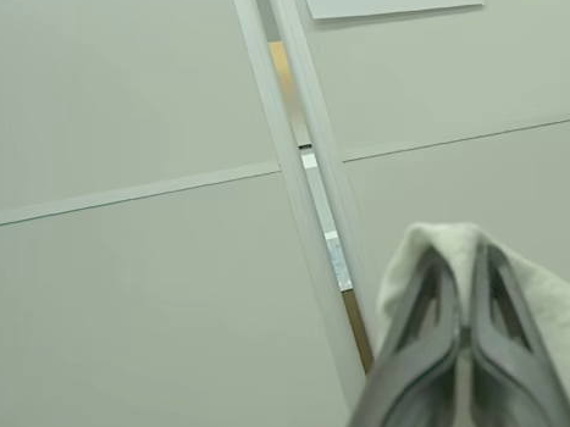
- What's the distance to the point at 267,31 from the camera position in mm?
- About 990 mm.
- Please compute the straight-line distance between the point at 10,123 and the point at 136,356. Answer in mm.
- Close to 356 mm.
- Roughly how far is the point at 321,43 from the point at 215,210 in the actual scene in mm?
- That's roughly 333 mm.
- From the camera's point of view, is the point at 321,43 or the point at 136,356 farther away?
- The point at 321,43, by depth.
